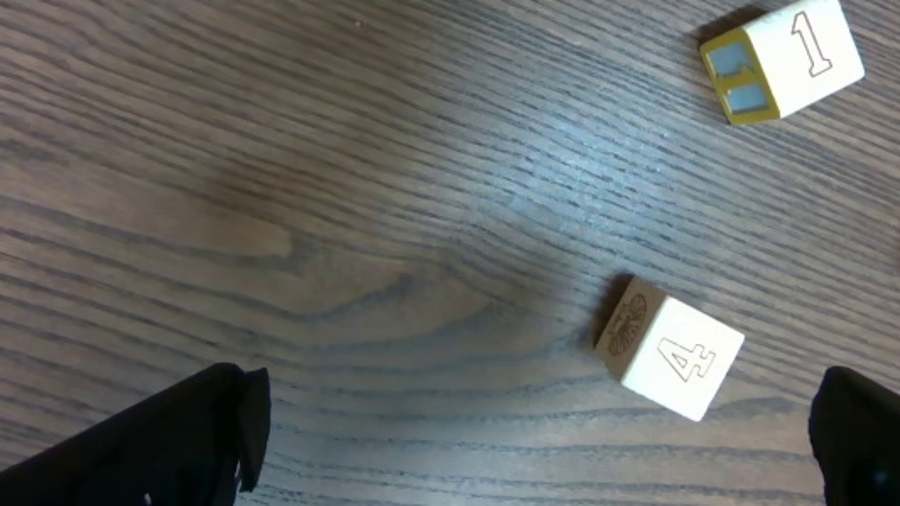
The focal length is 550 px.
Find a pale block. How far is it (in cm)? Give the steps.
Location: (669, 348)
Edge pixels: (609, 319), (722, 381)
Span in pixels = sqrt((722 - 609)^2 + (381 - 319)^2) = 129 px
True span: about 3.9 cm
Depth = focal length * true span / span in pixels = 550 * 3.9 / 129 = 16.6 cm
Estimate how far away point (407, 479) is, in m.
0.185
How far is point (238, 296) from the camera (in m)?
0.173
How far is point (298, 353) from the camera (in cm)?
17.7
